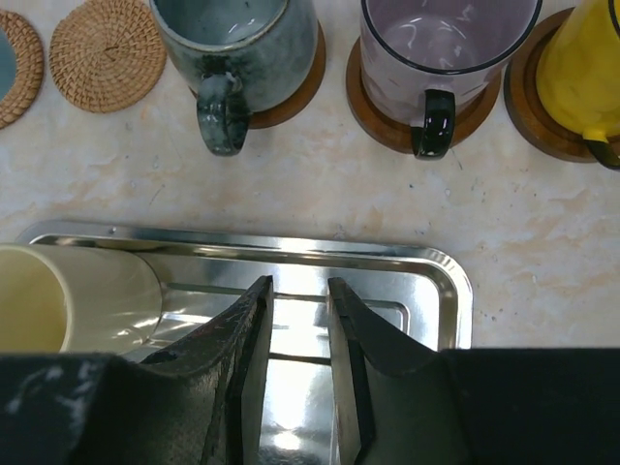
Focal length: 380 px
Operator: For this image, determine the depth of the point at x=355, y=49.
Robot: 27.7 cm.
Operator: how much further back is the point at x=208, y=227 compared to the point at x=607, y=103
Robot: 7.6 cm.
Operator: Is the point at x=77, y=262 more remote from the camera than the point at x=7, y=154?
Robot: No.
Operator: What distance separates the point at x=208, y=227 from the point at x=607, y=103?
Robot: 26.6 cm.
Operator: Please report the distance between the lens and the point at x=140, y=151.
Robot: 29.8 cm.
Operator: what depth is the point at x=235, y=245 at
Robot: 27.9 cm.
